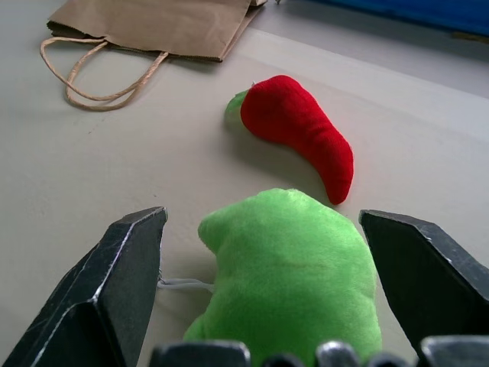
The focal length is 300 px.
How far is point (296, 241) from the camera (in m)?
0.12
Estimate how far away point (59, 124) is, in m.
0.25
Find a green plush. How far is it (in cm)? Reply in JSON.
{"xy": [294, 290], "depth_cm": 11.3}
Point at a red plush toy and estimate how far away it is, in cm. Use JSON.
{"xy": [280, 112], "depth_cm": 21.8}
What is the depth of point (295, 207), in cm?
13.8
